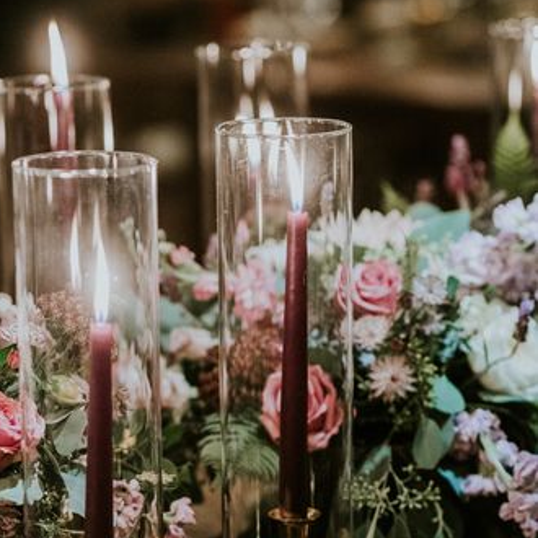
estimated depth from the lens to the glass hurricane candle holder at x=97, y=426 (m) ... 1.77
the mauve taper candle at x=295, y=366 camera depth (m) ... 1.91
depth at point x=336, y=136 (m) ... 1.92
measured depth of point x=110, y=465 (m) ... 1.78
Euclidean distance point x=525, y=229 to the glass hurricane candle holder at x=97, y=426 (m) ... 0.53
